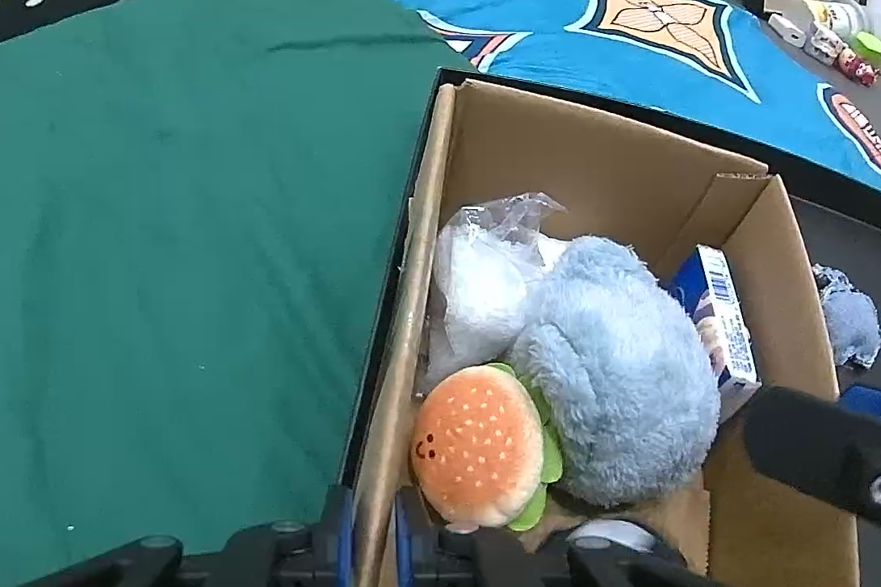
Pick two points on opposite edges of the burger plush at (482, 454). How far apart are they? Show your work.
Physical span ≈ 6.0 cm
Edges: (440, 383), (527, 529)
Apparent span = √((527 - 440)² + (529 - 383)²) = 170 px
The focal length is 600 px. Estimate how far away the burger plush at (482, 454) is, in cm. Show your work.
Distance = focal length × physical span / apparent span = 600 × 6.0 / 170 = 21.2 cm
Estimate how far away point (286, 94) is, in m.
0.380
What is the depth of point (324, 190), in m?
0.334
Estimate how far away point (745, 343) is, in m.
0.205
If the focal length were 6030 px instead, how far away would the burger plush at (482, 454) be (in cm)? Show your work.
Distance = focal length × physical span / apparent span = 6030 × 6.0 / 170 = 212.8 cm
